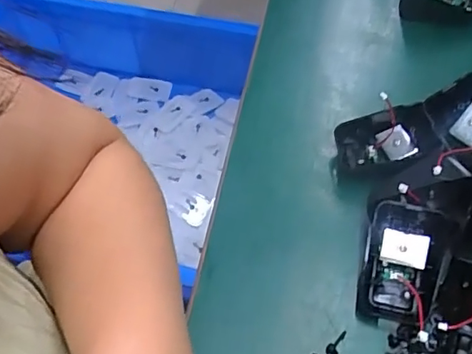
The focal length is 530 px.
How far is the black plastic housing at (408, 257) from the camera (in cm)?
32.9
